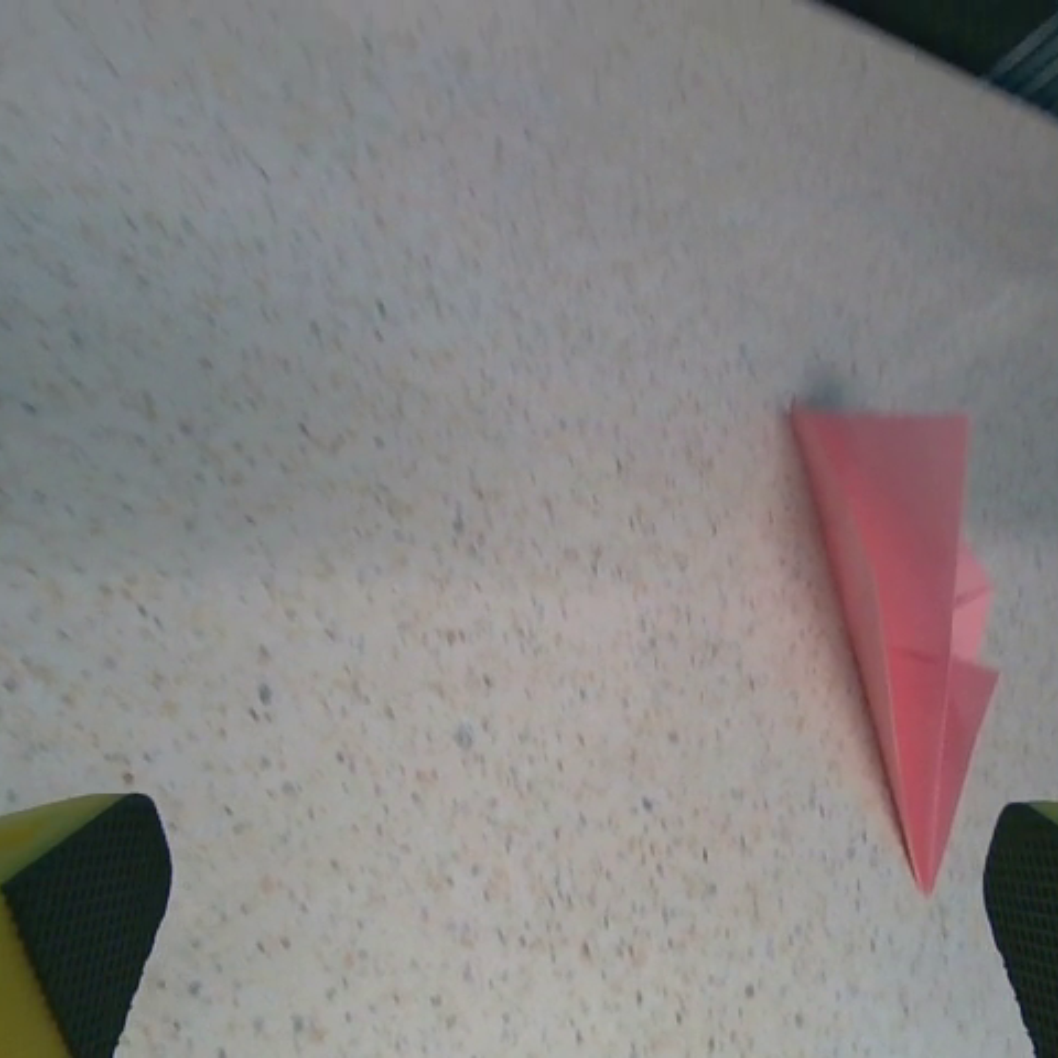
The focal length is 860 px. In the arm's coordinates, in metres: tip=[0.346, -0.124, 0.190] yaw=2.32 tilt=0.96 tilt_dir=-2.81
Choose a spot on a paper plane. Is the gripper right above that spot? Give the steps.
Paper plane: at (907, 596)
Where the gripper would land: (257, 851)
Gap right in the picture ~ 0.240 m
Gap up in the picture ~ 0.103 m
Picture right, in the arm's axes = (cos(yaw), sin(yaw)) = (cos(2.32), sin(2.32)) = (-0.681, 0.732)
Picture up, in the arm's axes = (-sin(yaw), cos(yaw)) = (-0.732, -0.681)
Move = gap right * picture right + gap up * picture up = 0.240 * (-0.681, 0.732) + 0.103 * (-0.732, -0.681) = (-0.239, 0.106) m
Goal = tip + move = (0.346, -0.124) + (-0.239, 0.106) = (0.107, -0.018) m
Length of the move = sqrt((-0.239)**2 + 0.106**2) = 0.261 m
Lined up (within 0.02 m)? 0.261 >= 0.02, so no
